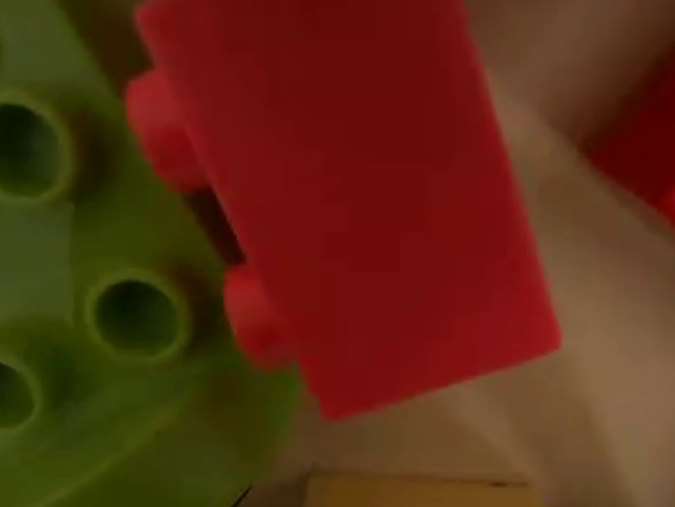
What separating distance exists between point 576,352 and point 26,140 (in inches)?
2.55

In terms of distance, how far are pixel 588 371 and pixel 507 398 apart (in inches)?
0.44

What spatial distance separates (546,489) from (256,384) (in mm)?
49

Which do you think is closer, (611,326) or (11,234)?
(11,234)

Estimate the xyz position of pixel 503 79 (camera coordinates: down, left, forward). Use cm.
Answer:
(-1.9, -1.8, 7.3)

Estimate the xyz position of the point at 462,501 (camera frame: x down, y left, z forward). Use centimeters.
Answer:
(3.3, -1.7, 8.5)

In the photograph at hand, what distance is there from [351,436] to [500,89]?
0.156 feet

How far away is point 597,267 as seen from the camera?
0.257 feet

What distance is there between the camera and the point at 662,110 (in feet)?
0.218

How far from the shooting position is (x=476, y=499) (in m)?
0.086

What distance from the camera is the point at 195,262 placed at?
0.058 meters

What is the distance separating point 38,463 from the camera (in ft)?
0.202

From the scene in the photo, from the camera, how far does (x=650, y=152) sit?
6.4cm

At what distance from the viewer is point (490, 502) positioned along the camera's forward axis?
0.085 meters

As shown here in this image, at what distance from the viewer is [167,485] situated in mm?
60

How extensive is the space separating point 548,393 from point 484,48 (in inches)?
1.70

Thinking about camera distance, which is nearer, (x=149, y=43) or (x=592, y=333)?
(x=149, y=43)

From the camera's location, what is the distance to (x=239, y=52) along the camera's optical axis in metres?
0.046

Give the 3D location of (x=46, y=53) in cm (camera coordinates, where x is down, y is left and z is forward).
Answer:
(-1.5, 2.3, 5.5)

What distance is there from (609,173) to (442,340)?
3.1 cm

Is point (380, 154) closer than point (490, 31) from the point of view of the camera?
Yes
